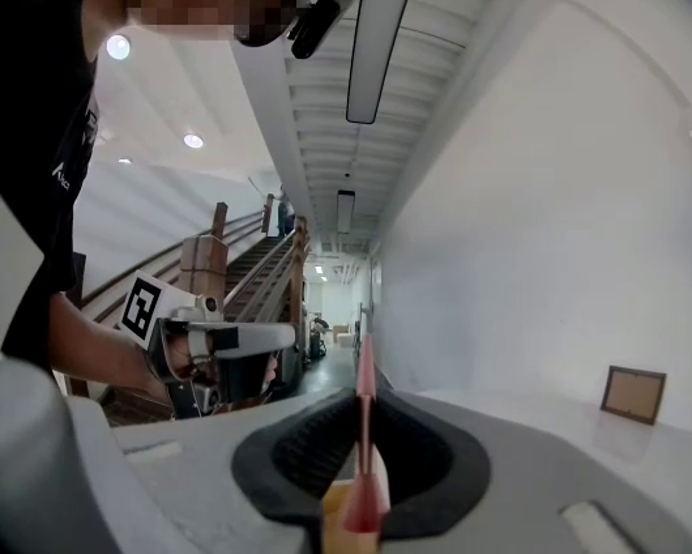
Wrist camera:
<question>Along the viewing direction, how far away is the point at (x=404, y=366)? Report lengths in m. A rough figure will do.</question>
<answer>1.9 m</answer>
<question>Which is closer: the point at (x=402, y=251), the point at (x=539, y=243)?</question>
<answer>The point at (x=539, y=243)</answer>
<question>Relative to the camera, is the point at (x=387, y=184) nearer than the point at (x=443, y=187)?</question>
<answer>No</answer>
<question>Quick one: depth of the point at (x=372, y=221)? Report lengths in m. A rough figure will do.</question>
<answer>4.1 m</answer>
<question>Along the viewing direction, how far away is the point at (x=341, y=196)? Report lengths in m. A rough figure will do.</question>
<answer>2.5 m</answer>
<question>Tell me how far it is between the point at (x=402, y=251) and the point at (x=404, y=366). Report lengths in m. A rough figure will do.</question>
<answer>1.3 m</answer>
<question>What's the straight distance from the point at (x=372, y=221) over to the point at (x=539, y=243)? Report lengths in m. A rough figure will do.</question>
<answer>3.8 m</answer>
